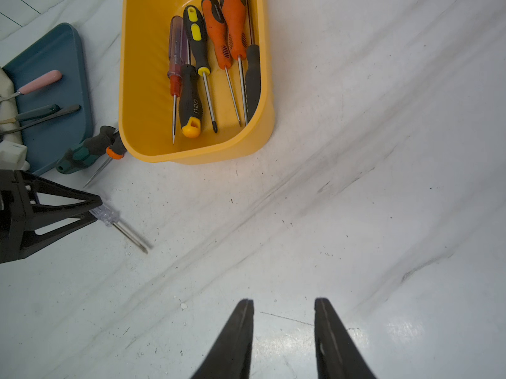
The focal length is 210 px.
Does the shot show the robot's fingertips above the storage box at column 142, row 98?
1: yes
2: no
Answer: 2
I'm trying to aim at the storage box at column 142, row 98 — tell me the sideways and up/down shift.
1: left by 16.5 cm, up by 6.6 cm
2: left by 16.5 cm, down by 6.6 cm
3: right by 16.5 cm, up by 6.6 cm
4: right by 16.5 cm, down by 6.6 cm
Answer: 1
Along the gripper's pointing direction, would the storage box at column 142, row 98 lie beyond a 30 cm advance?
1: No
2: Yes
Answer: 1
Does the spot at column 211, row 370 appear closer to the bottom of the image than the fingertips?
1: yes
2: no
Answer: 1
